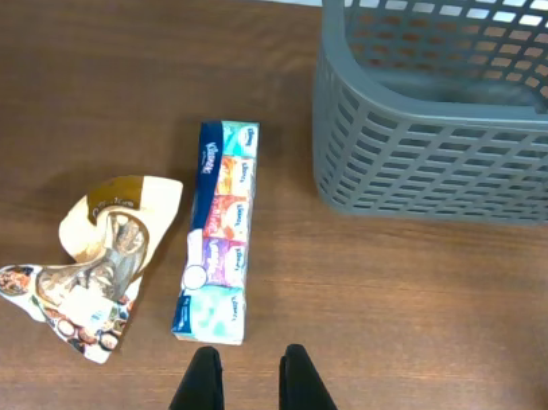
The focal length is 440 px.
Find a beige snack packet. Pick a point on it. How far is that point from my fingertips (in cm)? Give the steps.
Where the fingertips would meet: at (270, 370), depth: about 9.5 cm
Beige snack packet: at (77, 296), depth: about 45.9 cm
Forward = object depth - fingertip depth = 45.9 - 9.5 = 36.4 cm
Right of the fingertips: about -20.7 cm
Down from the fingertips: about 5.1 cm
Straight-line distance = sqrt(forward^2 + right^2 + down^2) = sqrt(36.4^2 + (-20.7)^2 + 5.1^2) = 42.2 cm
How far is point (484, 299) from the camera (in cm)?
55.1
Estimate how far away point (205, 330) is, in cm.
44.5
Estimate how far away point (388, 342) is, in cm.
51.7
